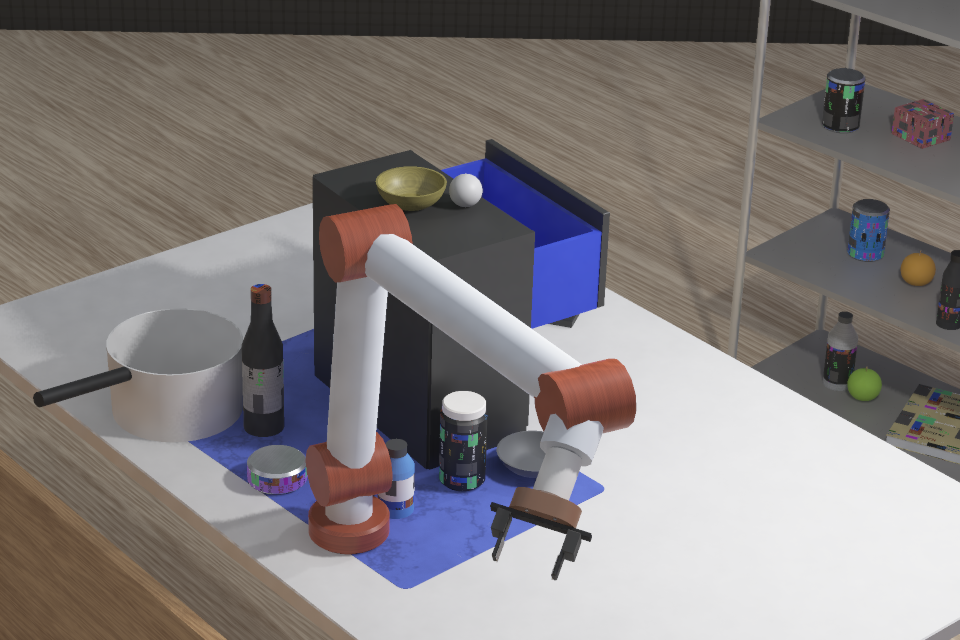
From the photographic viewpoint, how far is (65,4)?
6.29m

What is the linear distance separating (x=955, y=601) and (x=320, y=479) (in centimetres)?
86.1

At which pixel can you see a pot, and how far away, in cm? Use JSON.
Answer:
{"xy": [168, 395], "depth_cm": 323.1}

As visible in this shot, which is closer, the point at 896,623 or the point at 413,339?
the point at 896,623

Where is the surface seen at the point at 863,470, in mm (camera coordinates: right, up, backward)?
(557, -219, -3257)

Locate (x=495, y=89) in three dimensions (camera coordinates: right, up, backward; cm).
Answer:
(4.2, 62.2, -604.9)

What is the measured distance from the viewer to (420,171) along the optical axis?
10.634 ft

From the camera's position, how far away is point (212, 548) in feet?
13.56

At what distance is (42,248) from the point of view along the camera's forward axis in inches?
203.24

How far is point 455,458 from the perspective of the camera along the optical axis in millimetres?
3147

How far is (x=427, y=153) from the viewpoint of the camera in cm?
567.7

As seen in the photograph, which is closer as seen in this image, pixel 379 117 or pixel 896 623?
pixel 896 623

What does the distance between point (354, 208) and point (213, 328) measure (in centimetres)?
33.5

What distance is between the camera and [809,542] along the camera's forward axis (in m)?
3.09

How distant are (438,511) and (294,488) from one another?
20.7cm

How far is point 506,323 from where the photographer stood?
105.40 inches

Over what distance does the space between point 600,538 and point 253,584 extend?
1124 mm

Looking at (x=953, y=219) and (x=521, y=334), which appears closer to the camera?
(x=521, y=334)

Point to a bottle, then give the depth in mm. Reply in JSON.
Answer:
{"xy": [400, 481], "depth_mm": 3085}
